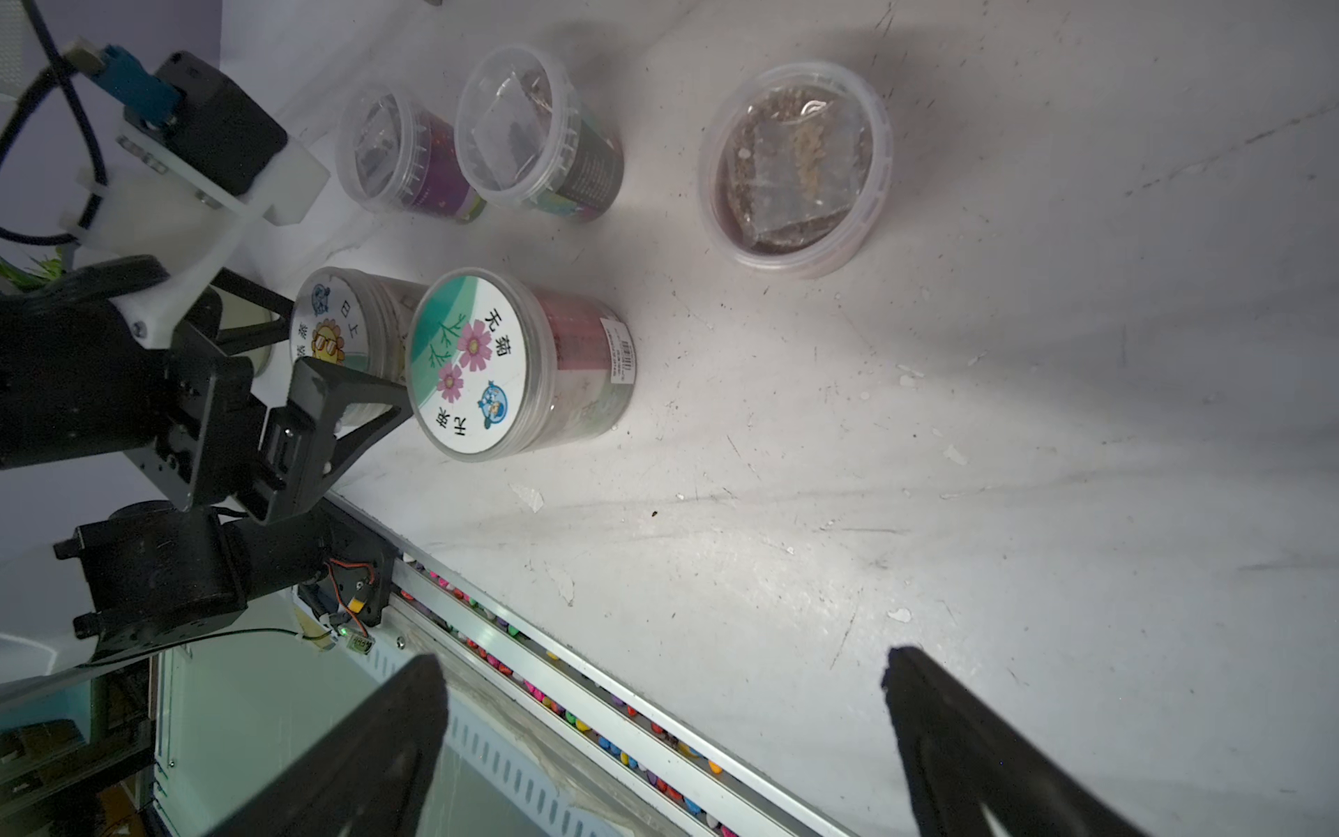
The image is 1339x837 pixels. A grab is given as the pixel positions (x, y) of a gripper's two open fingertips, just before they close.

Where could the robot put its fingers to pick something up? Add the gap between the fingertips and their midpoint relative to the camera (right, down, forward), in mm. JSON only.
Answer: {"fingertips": [[713, 264], [909, 119]], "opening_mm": 90, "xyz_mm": [59, -83, 198]}

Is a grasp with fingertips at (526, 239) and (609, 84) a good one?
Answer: Yes

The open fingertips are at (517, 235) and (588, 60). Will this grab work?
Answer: Yes

